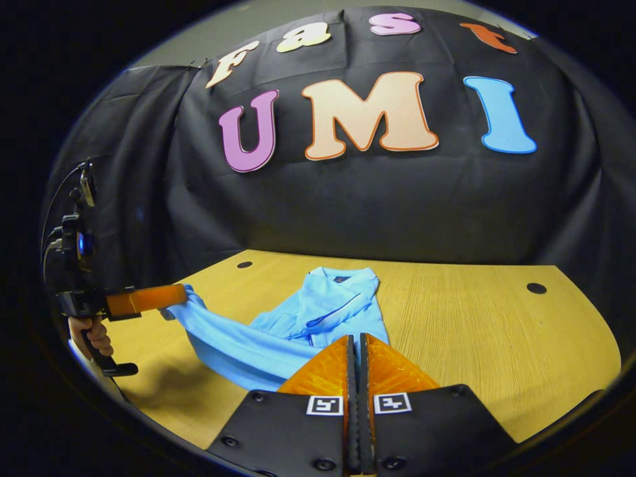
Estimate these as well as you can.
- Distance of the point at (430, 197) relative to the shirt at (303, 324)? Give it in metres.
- about 0.444 m
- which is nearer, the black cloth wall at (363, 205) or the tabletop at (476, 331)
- the tabletop
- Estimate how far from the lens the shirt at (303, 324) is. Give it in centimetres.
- about 32.6 cm
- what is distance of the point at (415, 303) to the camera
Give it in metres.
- about 0.363 m
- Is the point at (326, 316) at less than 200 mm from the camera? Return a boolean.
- false
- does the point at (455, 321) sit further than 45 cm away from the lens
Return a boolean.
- false
